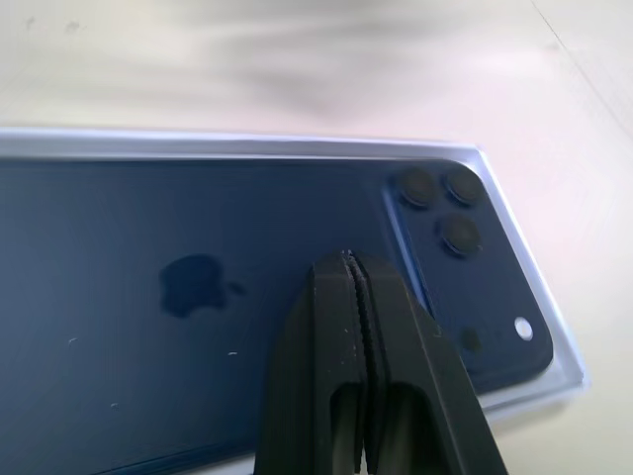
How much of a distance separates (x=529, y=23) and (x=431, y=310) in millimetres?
241

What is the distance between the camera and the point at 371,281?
7.6 cm

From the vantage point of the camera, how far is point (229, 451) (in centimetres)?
7.6

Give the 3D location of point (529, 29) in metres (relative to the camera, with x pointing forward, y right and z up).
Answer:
(0.246, 0.140, 0.133)

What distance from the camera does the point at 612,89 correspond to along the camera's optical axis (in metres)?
0.238

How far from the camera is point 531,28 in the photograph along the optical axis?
0.814 feet

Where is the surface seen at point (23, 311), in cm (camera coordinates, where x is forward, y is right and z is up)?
(8.1, -6.1, -1.6)

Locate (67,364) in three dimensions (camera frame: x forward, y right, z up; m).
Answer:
(0.079, -0.050, -0.026)

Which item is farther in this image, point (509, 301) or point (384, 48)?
point (384, 48)

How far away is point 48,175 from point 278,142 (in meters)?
0.063

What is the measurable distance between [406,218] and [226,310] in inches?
2.46

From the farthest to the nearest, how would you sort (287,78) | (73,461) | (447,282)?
(287,78)
(447,282)
(73,461)

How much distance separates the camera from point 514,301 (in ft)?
0.390

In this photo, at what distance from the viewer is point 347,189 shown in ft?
0.398

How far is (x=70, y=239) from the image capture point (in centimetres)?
9.0

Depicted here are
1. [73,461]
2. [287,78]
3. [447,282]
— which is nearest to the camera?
[73,461]

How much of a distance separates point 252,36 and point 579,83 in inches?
7.76

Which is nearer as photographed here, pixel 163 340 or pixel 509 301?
pixel 163 340

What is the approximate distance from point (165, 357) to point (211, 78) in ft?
0.368

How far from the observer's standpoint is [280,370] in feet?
0.205

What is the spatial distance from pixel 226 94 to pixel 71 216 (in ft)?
0.263

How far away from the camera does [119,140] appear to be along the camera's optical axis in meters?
0.108
